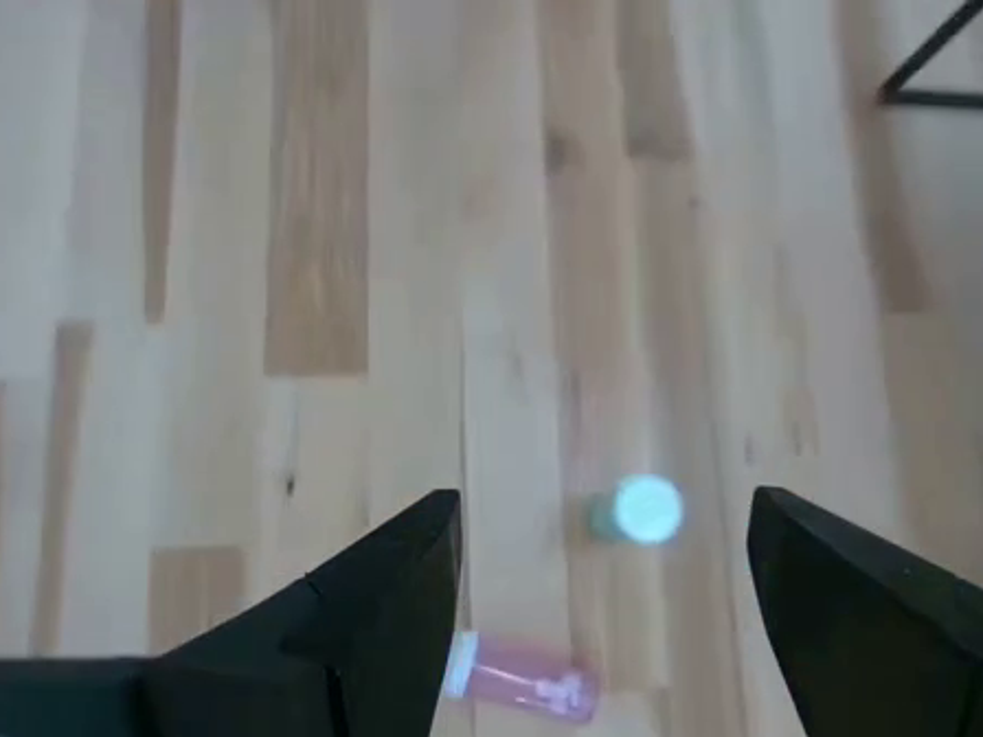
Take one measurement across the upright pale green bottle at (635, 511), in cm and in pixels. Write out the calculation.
Real size ≈ 2.6 cm
Opposite edges: (635, 474), (635, 542)
Size in pixels = 542 − 474 = 68 px
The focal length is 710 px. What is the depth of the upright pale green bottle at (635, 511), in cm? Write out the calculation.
Distance from the camera = focal length × real size ÷ size in pixels = 710 × 2.6 ÷ 68 = 27.1 cm
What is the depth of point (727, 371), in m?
0.355
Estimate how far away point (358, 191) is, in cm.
34.2
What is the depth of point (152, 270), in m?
0.319
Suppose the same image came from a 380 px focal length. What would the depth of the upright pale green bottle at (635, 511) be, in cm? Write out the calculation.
Distance from the camera = focal length × real size ÷ size in pixels = 380 × 2.6 ÷ 68 = 14.5 cm
